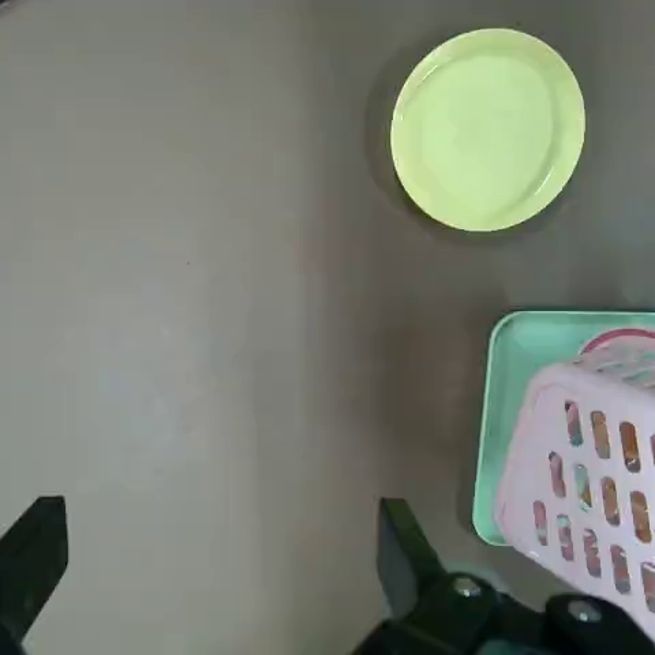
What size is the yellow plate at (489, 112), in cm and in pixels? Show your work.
True span ≈ 18.5 cm
Opposite edges: (415, 202), (559, 57)
Apparent span = √((559 - 415)² + (202 - 57)²) = 204 px
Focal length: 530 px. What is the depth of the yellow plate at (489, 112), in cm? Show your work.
Depth = focal length × true span / apparent span = 530 × 18.5 / 204 = 48.1 cm
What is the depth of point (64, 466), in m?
0.592
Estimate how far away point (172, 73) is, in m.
0.517
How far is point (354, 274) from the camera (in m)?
0.549
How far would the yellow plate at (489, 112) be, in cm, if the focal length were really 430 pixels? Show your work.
Depth = focal length × true span / apparent span = 430 × 18.5 / 204 = 39.0 cm
